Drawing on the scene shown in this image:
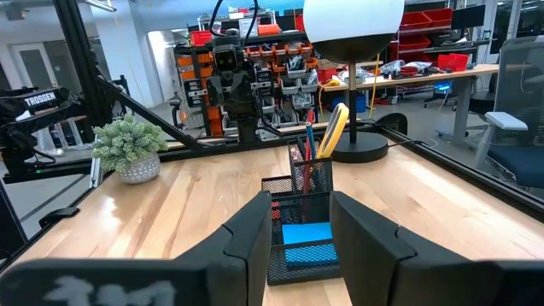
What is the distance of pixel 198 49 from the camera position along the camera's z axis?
2487mm

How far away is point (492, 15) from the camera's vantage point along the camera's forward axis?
3.443 meters

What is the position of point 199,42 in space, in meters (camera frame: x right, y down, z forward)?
(-0.650, -0.990, 2.472)

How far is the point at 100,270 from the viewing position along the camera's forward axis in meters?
0.035

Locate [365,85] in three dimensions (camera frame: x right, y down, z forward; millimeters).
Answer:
(769, -560, 2278)

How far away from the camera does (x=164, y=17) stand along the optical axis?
4.816 m

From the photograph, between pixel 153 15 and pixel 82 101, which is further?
pixel 153 15

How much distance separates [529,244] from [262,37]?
2.177 meters

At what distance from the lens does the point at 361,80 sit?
236.5 cm

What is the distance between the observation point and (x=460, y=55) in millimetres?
2439

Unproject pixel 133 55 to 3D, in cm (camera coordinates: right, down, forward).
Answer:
(-252.9, -178.7, 503.3)

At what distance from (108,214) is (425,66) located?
269.1 centimetres

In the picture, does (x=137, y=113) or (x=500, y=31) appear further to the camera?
(x=500, y=31)

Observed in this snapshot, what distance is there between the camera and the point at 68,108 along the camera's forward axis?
2.332 feet

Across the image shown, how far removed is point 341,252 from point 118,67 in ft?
19.253

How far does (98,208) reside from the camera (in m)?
0.526

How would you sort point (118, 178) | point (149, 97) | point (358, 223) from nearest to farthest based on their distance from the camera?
point (358, 223) → point (118, 178) → point (149, 97)

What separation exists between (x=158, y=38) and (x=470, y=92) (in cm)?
501.8

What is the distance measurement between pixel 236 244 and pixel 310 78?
2.343m

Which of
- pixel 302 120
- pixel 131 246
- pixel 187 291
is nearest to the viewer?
pixel 187 291

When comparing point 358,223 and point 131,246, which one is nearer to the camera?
point 358,223

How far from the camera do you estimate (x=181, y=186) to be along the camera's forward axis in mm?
581

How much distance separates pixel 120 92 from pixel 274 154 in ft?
1.341
